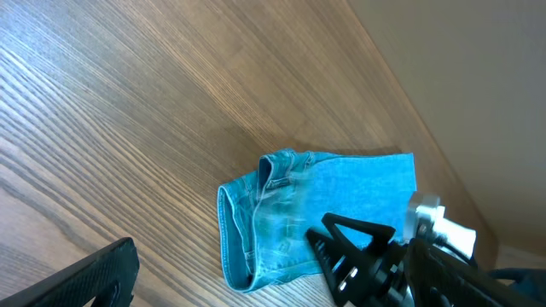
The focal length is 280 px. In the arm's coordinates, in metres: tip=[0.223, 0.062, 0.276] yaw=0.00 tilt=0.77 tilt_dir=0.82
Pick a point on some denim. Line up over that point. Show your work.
Denim: at (310, 183)
Going straight down, the gripper lands at: (141, 195)
Offset right in the image ≈ 0.260 m
Offset up in the image ≈ 0.011 m
Image right, in the arm's axes = (cos(yaw), sin(yaw)) = (cos(0.00), sin(0.00)) = (1.000, 0.000)
Image up, in the arm's axes = (-sin(yaw), cos(yaw)) = (0.000, 1.000)
Move = offset right · image right + offset up · image up = 0.260 · (1.000, 0.000) + 0.011 · (0.000, 1.000) = (0.260, 0.011) m
Goal = tip + move = (0.223, 0.062) + (0.260, 0.011) = (0.483, 0.073) m
Distance to move = √(0.260² + 0.011²) = 0.260 m
Lined up before moving (within 0.02 m)? 0.260 ≥ 0.02, so no
